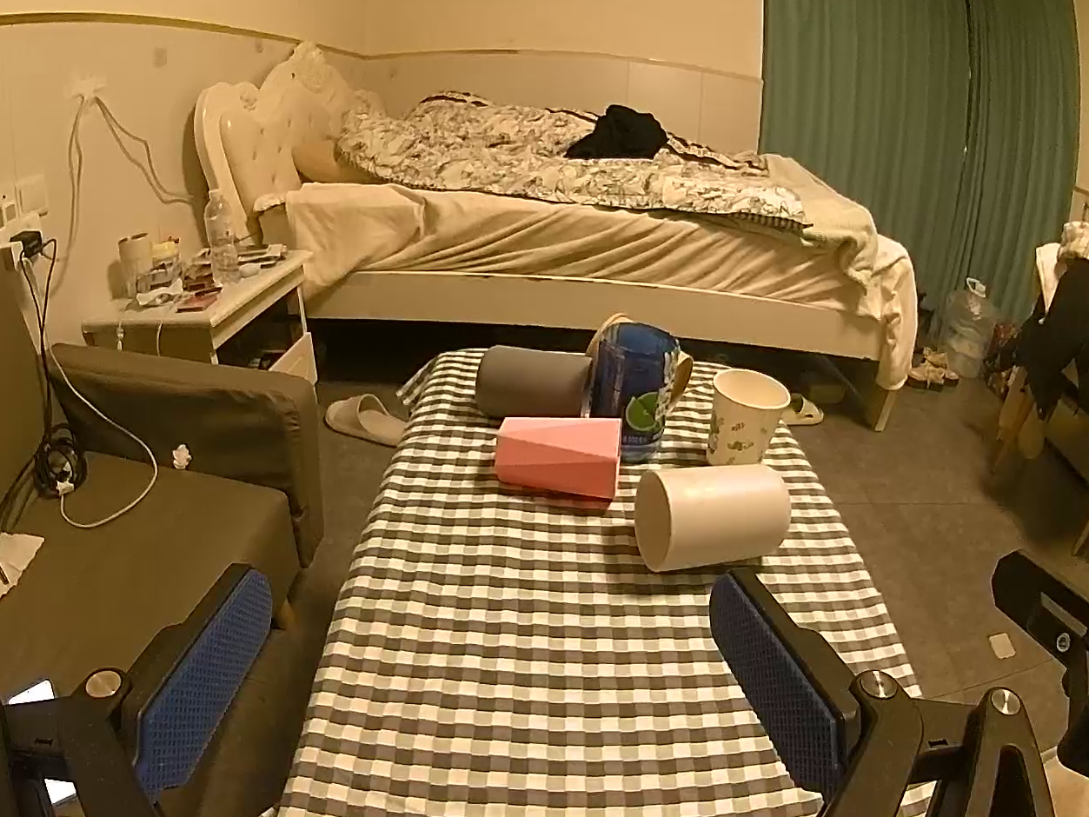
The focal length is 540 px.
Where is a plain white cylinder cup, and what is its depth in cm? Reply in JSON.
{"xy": [713, 517], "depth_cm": 32.5}
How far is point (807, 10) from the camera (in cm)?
186.3
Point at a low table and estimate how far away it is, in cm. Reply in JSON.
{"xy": [509, 737], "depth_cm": 25.4}
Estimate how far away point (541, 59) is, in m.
2.255
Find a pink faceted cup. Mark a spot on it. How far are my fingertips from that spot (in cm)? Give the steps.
Where the fingertips would meet: at (487, 558), depth ~ 13.1 cm
Pink faceted cup: at (559, 456), depth ~ 40.0 cm
Forward = object depth - fingertip depth = 40.0 - 13.1 = 26.9 cm
Right of the fingertips ~ 5.3 cm
Down from the fingertips ~ -0.6 cm
Total distance = sqrt(forward**2 + right**2 + down**2) = sqrt(26.9**2 + 5.3**2 + (-0.6)**2) = 27.4 cm
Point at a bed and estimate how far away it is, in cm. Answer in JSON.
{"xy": [596, 233], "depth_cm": 127.8}
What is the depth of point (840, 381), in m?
1.577
